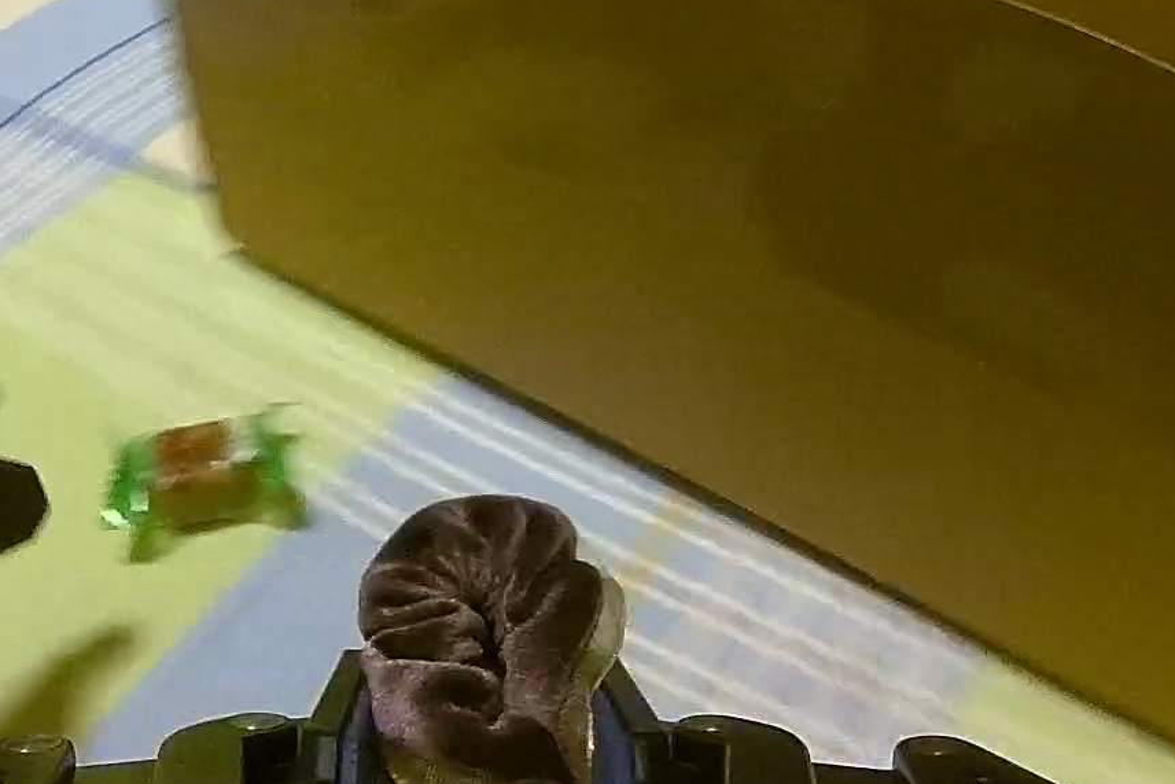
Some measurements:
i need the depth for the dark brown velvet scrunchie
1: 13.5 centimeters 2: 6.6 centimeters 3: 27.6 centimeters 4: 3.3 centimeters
1: 13.5 centimeters
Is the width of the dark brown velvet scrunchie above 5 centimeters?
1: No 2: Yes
1: No
